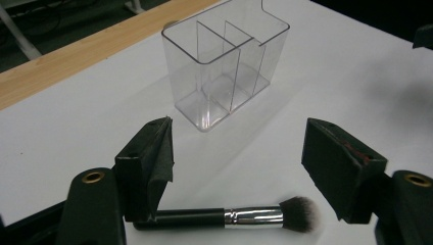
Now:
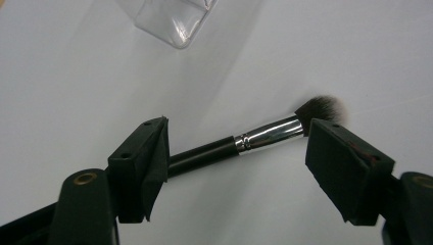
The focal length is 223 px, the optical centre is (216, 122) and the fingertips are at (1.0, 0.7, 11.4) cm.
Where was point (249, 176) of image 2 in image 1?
out of view
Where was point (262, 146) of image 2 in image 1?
[247, 225]
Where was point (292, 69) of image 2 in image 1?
[282, 171]
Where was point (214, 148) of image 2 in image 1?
[206, 213]
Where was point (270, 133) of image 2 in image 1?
[255, 214]
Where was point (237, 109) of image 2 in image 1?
[232, 189]
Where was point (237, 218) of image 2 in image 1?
out of view
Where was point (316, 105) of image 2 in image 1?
[296, 201]
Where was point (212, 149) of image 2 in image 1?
[204, 213]
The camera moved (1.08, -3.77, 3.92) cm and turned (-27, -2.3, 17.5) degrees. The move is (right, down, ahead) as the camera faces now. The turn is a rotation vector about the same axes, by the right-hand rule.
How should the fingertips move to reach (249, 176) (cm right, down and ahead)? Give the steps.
Same point in image 1: out of view, so can't triangulate
Estimated depth ≈ 17.9 cm
Right of the camera = (x − centre x) × depth ÷ focal length = (249 − 216) × 17.9 ÷ 223 = 2.6 cm
Down from the camera = (y − centre y) × depth ÷ focal length = (176 − 122) × 17.9 ÷ 223 = 4.3 cm
From the fingertips = (right, down, depth) − fingertips = (2.6, 4.3, 17.9) − (1.0, 0.7, 11.4) = (1.6, 3.6, 6.5) cm
Is that point where the fingertips would close? no
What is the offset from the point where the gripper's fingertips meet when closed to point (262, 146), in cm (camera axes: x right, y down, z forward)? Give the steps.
Same point in image 1: (247, 225)
Lens distortion: small
With the camera's turn undone = (247, 225) rotated by (27, 2.3, -17.5) degrees = (265, 101)
Shift in y = 101 − 146 = -45 px
Pixels from centre = 101 − 122 = -21 px
Depth = (focal length × move down − pixels from centre × move ahead) ÷ shift = (223 × (-3.77) − (-21) × 3.92) ÷ (-45) = (-840.71 − (-82.32)) ÷ (-45) = -758.39 ÷ (-45) = 16.9 cm
Right of the camera = (x − centre x) × depth ÷ focal length = (262 − 216) × 16.9 ÷ 223 = 3.5 cm
Down from the camera = (y − centre y) × depth ÷ focal length = (146 − 122) × 16.9 ÷ 223 = 1.8 cm
From the fingertips = (right, down, depth) − fingertips = (3.5, 1.8, 16.9) − (1.0, 0.7, 11.4) = (2.5, 1.1, 5.5) cm
Is that point where the fingertips would close? no
